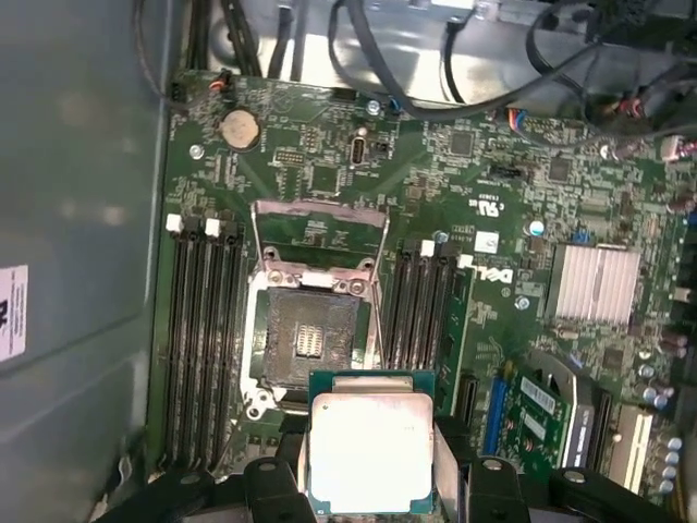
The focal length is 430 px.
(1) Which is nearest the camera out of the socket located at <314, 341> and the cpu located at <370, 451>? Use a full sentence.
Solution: Of the two, the socket located at <314, 341> and the cpu located at <370, 451>, the one nearest the camera is the cpu.
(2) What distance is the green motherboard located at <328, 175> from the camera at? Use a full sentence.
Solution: Looking through the camera, the green motherboard located at <328, 175> is about 24 cm away.
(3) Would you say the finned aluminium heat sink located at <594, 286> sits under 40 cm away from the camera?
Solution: Yep
